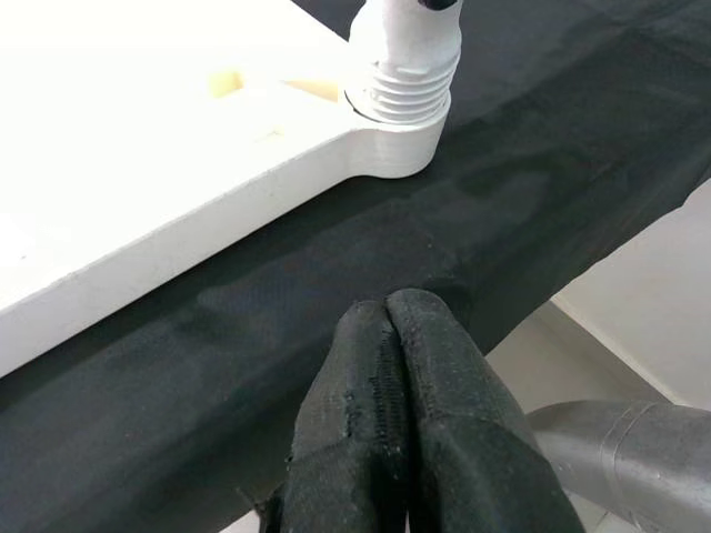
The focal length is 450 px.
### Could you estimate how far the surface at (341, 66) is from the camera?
22.7 cm

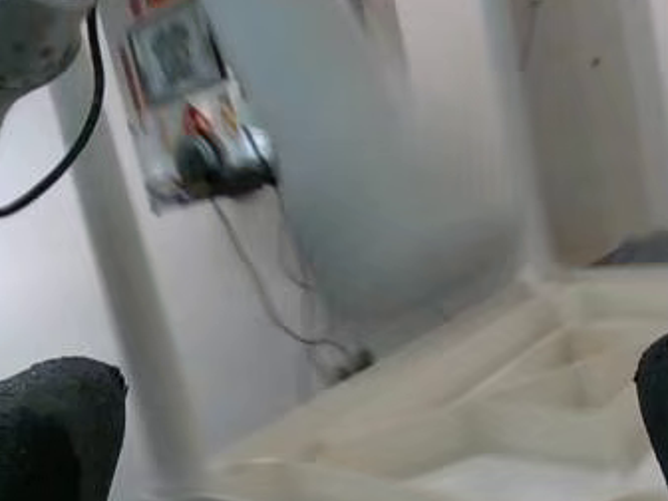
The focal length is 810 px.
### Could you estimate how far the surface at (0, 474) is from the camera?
7.0 cm

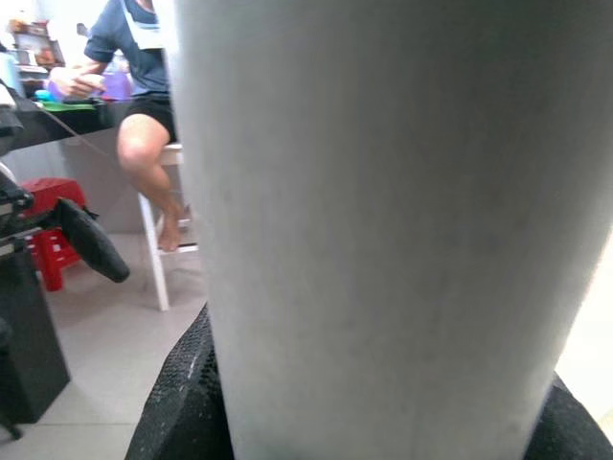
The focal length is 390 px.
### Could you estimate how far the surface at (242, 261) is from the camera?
5.1 cm

